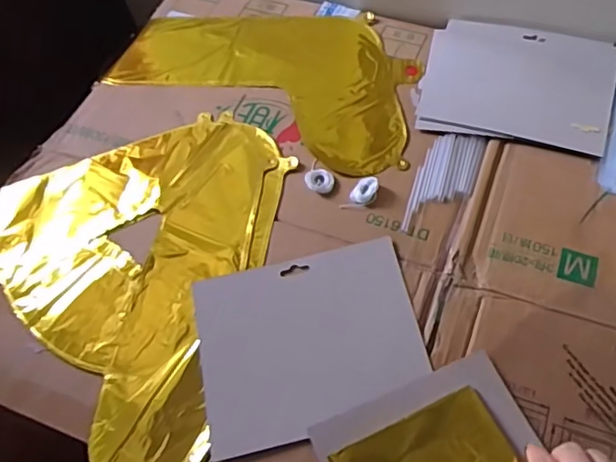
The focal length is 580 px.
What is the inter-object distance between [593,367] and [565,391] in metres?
0.033

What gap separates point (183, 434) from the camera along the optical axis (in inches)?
19.76

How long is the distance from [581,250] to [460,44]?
0.984 feet

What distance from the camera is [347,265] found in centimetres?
55.7

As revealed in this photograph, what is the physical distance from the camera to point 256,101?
0.693 metres

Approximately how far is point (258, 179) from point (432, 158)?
0.617 ft

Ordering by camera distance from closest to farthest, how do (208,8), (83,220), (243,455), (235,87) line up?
(243,455)
(83,220)
(235,87)
(208,8)

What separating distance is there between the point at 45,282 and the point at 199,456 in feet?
0.813

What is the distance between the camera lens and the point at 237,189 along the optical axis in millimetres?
622

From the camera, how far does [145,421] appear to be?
0.514m

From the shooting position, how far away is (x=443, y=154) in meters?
0.612

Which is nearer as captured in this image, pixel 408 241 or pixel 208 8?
pixel 408 241

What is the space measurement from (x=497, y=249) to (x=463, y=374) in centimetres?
13.0

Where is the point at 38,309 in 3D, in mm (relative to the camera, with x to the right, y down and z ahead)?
(-263, 77, 586)

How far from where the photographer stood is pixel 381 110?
661 millimetres

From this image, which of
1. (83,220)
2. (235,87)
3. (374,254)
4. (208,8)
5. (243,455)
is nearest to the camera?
(243,455)

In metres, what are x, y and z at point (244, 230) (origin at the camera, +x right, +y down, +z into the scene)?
(-0.065, -0.001, 0.598)

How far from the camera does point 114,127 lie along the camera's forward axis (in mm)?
721

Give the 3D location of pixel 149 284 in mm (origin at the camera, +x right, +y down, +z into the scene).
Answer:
(-154, 52, 579)

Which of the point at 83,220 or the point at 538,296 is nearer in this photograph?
the point at 538,296

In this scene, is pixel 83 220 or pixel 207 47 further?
pixel 207 47

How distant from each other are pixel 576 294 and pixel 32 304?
0.522m

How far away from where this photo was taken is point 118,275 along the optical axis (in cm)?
58.9
